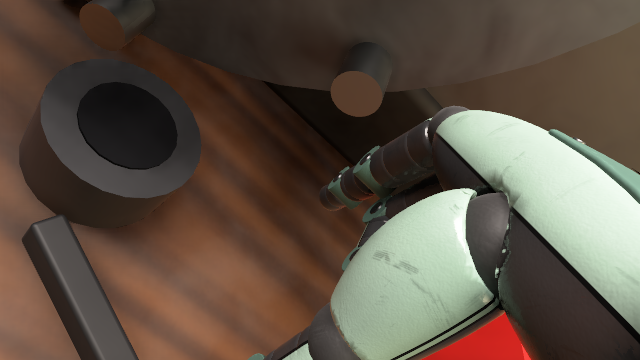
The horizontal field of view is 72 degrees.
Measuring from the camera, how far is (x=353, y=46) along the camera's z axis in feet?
0.89

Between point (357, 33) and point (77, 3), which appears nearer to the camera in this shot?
point (357, 33)

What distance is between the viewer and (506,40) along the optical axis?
24.3 centimetres

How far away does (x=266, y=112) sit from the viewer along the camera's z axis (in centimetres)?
41.8

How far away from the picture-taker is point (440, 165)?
101mm

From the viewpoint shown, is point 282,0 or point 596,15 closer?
point 596,15

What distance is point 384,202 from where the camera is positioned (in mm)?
154

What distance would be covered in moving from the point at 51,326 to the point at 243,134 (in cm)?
20.6

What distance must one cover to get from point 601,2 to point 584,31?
15 mm

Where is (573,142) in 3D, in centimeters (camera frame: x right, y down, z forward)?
(4.6, -0.7, 8.1)

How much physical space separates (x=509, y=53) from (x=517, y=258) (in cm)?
21.3

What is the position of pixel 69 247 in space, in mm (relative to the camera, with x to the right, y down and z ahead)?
(-132, 36, 234)

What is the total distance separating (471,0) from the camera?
0.770ft

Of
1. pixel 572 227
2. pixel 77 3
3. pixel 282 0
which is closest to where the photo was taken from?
pixel 572 227

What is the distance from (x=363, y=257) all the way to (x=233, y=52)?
9.61 inches

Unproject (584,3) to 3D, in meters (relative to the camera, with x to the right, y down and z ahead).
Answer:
(0.131, -0.088, 0.221)

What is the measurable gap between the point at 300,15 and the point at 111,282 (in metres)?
0.20

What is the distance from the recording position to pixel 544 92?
1.185ft

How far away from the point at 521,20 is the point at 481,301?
0.21 meters

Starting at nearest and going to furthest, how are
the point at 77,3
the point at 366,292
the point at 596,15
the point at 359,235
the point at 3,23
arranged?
the point at 366,292 < the point at 596,15 < the point at 3,23 < the point at 77,3 < the point at 359,235

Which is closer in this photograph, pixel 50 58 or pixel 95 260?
pixel 95 260

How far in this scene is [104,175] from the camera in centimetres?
23.4

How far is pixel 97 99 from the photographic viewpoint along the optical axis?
247mm
